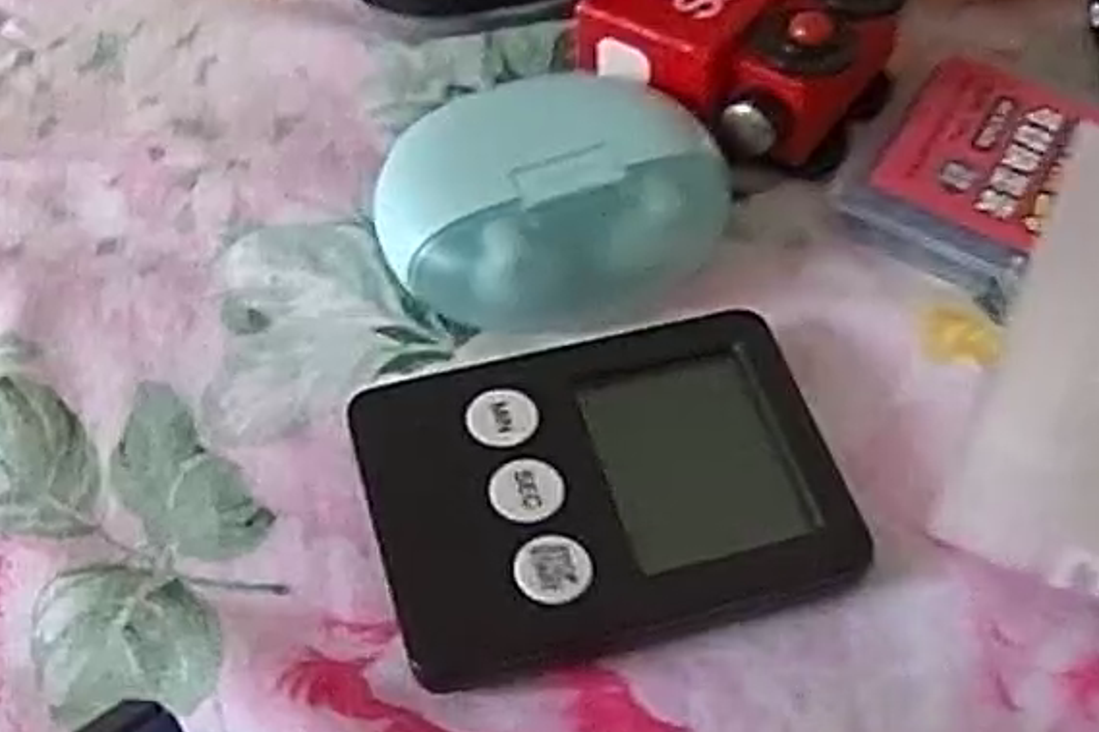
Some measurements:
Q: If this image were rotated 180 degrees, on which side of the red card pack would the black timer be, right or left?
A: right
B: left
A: A
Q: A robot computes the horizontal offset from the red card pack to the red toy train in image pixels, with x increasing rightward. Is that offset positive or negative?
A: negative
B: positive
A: A
